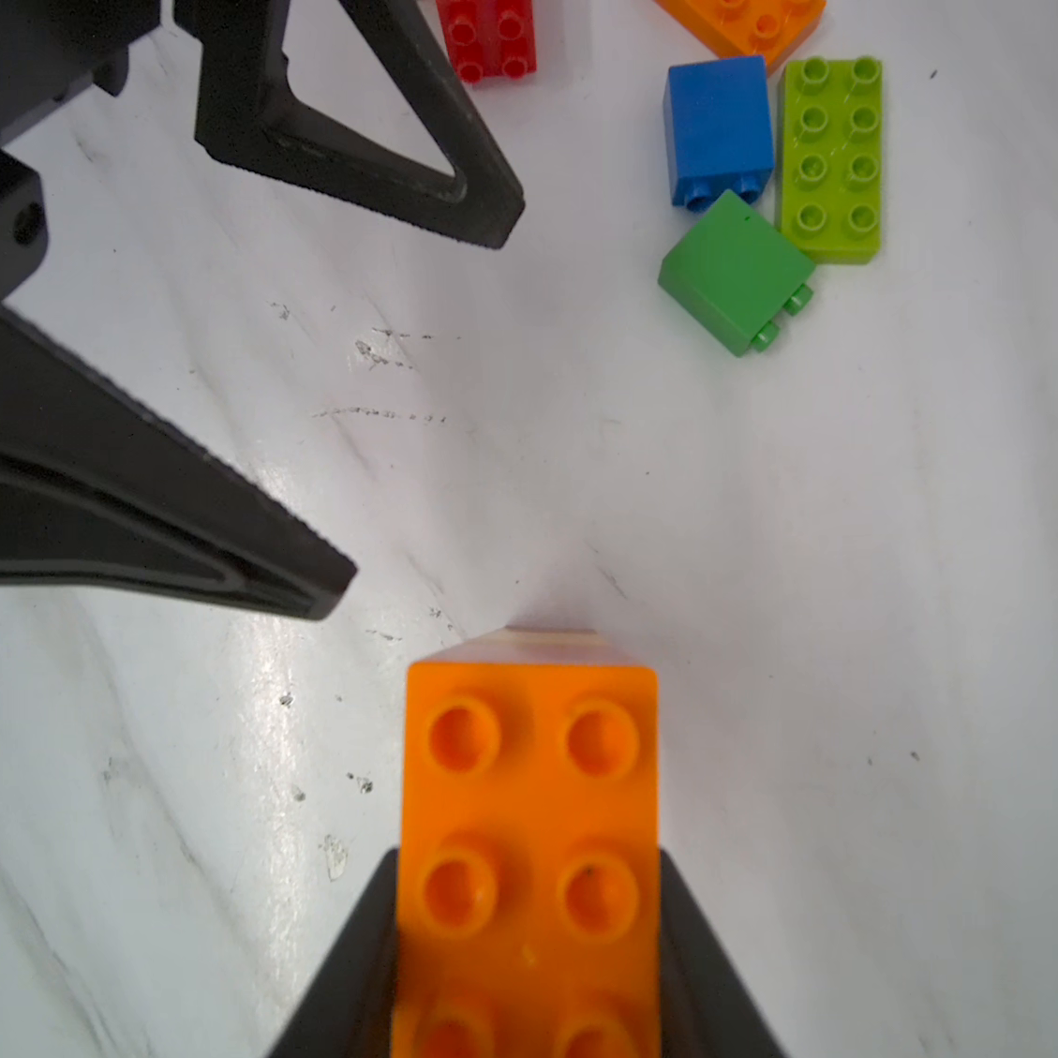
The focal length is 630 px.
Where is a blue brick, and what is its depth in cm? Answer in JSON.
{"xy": [714, 107], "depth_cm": 20.8}
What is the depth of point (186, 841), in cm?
21.8
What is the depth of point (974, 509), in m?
0.204
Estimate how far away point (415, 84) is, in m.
0.121
